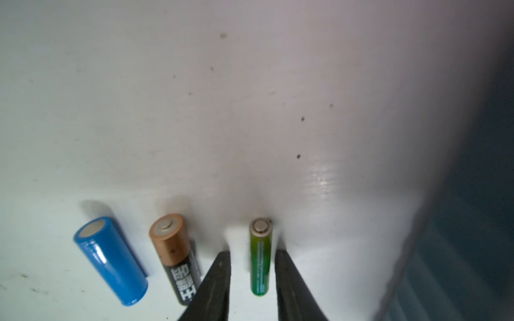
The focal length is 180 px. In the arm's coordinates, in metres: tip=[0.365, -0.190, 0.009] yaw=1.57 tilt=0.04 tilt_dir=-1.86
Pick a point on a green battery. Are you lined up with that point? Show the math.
Green battery: pixel (261, 255)
Spot straight below the gripper: (255, 260)
Offset right in the image ≈ 0.003 m
Offset up in the image ≈ 0.016 m
Image right, in the arm's axes = (cos(yaw), sin(yaw)) = (cos(1.57), sin(1.57)) = (0.001, 1.000)
Image up, in the arm's axes = (-sin(yaw), cos(yaw)) = (-1.000, 0.001)
Move = offset right × image right + offset up × image up = 0.003 × (0.001, 1.000) + 0.016 × (-1.000, 0.001) = (-0.016, 0.003) m
New position = tip + move = (0.365, -0.190) + (-0.016, 0.003) = (0.349, -0.187) m
Distance to move = √((-0.016)² + 0.003²) = 0.016 m
Lined up (within 0.02 m)? 0.016 < 0.02, so yes
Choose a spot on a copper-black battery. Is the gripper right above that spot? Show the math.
Copper-black battery: pixel (175, 255)
Spot straight below the gripper: (255, 260)
Offset right in the image ≈ -0.034 m
Offset up in the image ≈ 0.017 m
Image right, in the arm's axes = (cos(yaw), sin(yaw)) = (cos(1.57), sin(1.57)) = (0.001, 1.000)
Image up, in the arm's axes = (-sin(yaw), cos(yaw)) = (-1.000, 0.001)
Move = offset right × image right + offset up × image up = -0.034 × (0.001, 1.000) + 0.017 × (-1.000, 0.001) = (-0.017, -0.034) m
New position = tip + move = (0.365, -0.190) + (-0.017, -0.034) = (0.348, -0.224) m
Distance to move = √((-0.017)² + (-0.034)²) = 0.038 m
Lined up (within 0.02 m)? 0.038 ≥ 0.02, so no
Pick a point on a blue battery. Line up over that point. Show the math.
Blue battery: pixel (111, 260)
Spot straight below the gripper: (255, 260)
Offset right in the image ≈ -0.067 m
Offset up in the image ≈ 0.010 m
Image right, in the arm's axes = (cos(yaw), sin(yaw)) = (cos(1.57), sin(1.57)) = (0.001, 1.000)
Image up, in the arm's axes = (-sin(yaw), cos(yaw)) = (-1.000, 0.001)
Move = offset right × image right + offset up × image up = -0.067 × (0.001, 1.000) + 0.010 × (-1.000, 0.001) = (-0.010, -0.067) m
New position = tip + move = (0.365, -0.190) + (-0.010, -0.067) = (0.355, -0.257) m
Distance to move = √((-0.010)² + (-0.067)²) = 0.068 m
Lined up before the move (within 0.02 m)? 0.068 ≥ 0.02, so no
